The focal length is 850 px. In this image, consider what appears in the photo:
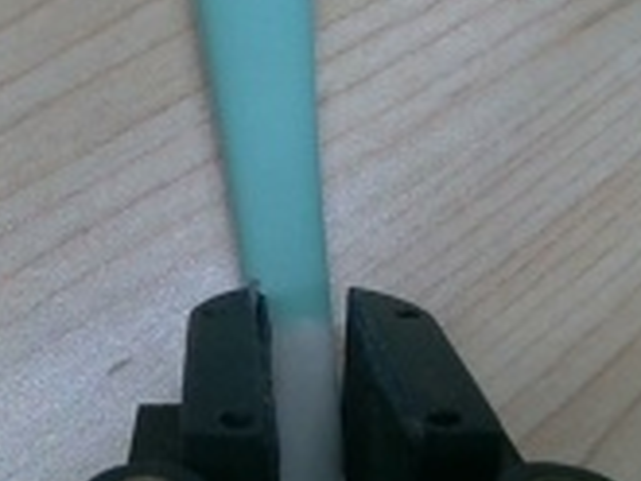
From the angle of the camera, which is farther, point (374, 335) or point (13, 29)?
point (13, 29)

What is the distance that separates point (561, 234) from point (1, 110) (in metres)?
0.08

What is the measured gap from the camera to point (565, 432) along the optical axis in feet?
0.38

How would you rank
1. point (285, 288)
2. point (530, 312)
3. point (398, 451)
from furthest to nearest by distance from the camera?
point (530, 312) → point (285, 288) → point (398, 451)

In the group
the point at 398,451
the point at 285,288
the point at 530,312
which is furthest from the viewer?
the point at 530,312

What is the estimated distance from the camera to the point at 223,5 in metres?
0.11

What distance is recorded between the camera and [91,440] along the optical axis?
108 millimetres

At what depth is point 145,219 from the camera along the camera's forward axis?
0.12 m

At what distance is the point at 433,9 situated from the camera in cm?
13.1

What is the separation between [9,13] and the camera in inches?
4.86

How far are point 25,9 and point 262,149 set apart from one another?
47mm

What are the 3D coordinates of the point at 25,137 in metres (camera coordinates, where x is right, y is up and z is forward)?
(-0.043, 0.015, 0.118)

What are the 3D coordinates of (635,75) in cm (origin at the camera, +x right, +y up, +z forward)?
(4.5, 2.4, 13.1)

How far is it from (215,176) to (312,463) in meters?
0.04

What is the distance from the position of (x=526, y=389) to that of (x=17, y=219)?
7.4 cm

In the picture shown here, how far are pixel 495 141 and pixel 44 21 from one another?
0.07 m

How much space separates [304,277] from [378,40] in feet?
0.15

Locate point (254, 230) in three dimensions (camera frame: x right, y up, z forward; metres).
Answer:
(-0.008, 0.001, 0.101)

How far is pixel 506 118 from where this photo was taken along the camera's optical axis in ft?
0.42

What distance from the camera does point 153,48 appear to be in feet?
0.41

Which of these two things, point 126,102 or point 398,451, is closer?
point 398,451

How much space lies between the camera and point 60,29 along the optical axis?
124 mm
